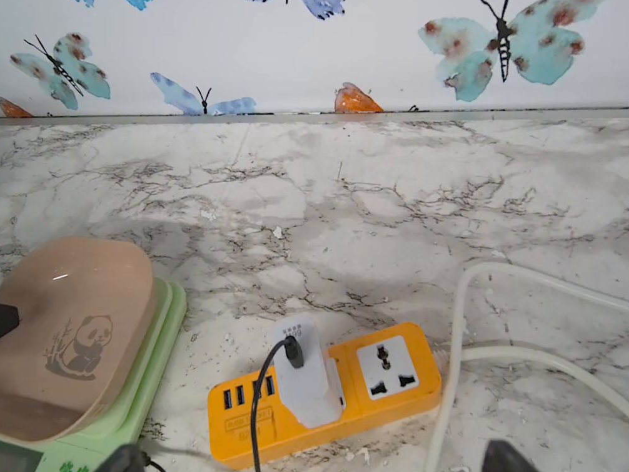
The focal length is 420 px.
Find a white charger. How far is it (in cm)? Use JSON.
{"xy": [307, 370], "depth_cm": 24.1}
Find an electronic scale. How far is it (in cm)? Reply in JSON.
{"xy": [60, 467], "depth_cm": 32.3}
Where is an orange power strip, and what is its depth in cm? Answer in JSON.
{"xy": [352, 387], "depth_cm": 28.1}
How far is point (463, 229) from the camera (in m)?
0.362
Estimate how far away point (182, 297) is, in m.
0.366
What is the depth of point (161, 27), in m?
0.478
